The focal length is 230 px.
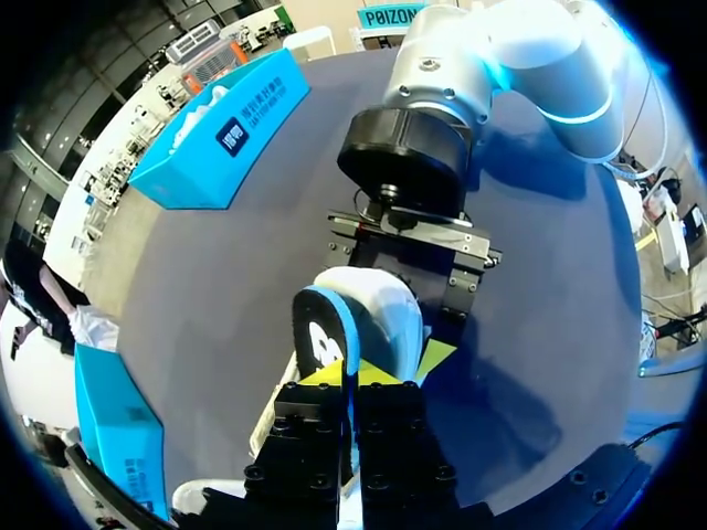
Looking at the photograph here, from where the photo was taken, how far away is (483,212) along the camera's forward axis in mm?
221

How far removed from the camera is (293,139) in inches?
14.18

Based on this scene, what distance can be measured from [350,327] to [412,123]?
9.7 cm

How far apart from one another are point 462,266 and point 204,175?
0.356m

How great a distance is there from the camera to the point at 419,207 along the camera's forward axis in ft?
0.449

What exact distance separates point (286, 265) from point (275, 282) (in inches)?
0.92

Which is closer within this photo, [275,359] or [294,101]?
[275,359]

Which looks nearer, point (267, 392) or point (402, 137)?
point (402, 137)

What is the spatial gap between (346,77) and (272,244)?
0.463 meters

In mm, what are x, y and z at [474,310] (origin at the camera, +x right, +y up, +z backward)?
(113, -37, -191)

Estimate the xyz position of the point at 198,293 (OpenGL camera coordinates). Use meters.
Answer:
(-0.231, -0.034, -0.296)

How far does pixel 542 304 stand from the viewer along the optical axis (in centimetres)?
17.0

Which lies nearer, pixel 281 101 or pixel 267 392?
pixel 267 392

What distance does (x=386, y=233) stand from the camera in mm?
165

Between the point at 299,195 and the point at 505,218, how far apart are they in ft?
0.846

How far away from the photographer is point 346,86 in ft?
1.308

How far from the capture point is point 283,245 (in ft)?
0.909

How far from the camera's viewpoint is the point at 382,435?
0.205 ft

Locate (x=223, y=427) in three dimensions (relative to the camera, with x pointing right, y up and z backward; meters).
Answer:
(-0.162, -0.199, -0.212)

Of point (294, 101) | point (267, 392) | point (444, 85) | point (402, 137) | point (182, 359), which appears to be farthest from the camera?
point (294, 101)

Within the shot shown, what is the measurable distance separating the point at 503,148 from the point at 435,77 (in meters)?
0.197

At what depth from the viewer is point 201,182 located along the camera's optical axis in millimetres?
281

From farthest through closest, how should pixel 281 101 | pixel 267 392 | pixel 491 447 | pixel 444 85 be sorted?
pixel 281 101, pixel 267 392, pixel 491 447, pixel 444 85
